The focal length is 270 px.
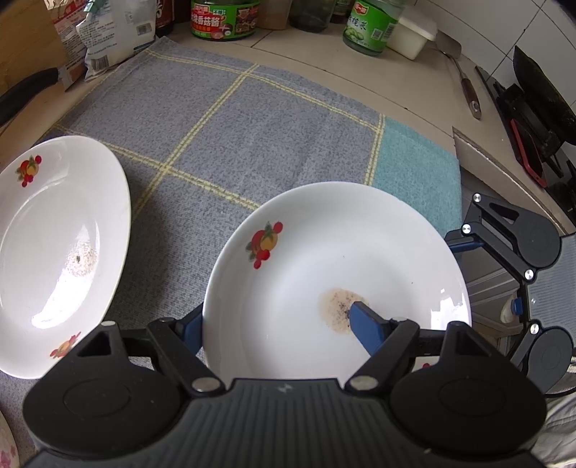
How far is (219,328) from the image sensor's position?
129 millimetres

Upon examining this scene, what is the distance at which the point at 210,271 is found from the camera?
17.0cm

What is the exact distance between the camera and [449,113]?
0.32 metres

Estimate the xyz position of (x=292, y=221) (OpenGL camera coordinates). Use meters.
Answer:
(0.005, 0.013, -0.162)

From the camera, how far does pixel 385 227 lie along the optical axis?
177 millimetres

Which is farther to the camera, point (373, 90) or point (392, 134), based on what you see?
point (373, 90)

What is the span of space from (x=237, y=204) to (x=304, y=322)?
0.10m

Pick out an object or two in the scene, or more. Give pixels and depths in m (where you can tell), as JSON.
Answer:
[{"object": "brown speck stain", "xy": [337, 309], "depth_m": 0.162}, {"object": "pan", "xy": [540, 97]}]

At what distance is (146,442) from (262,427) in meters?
0.03

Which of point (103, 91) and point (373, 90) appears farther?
point (373, 90)

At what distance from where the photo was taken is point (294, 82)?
25.4cm

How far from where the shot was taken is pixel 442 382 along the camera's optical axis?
5.4cm

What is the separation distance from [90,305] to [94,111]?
204mm

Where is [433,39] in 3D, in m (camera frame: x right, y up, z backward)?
(0.253, 0.346, -0.304)

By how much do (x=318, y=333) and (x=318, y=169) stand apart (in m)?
0.13

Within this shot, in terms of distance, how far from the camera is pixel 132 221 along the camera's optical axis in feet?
0.56

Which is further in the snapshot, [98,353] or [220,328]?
[220,328]

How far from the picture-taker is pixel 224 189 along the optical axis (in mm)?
194
